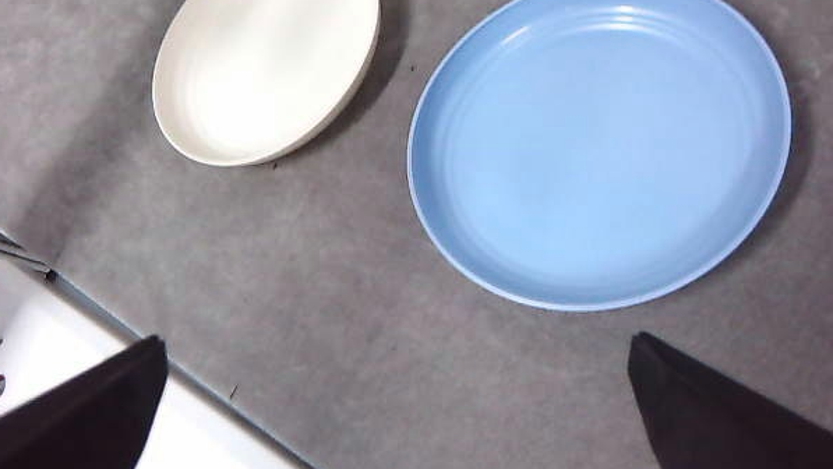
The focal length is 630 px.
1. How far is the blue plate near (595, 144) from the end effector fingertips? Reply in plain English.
26.5 centimeters from the fingertips.
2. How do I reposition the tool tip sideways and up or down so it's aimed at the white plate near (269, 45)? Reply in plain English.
I'd say 10.1 centimeters left and 0.9 centimeters up.
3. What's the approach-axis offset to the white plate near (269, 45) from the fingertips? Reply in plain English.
The white plate near (269, 45) is 40.6 centimeters ahead.
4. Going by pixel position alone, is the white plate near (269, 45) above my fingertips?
Yes.
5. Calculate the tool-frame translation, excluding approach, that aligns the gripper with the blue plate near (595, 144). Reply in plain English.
You'd move 11.1 centimeters right and 2.5 centimeters down.
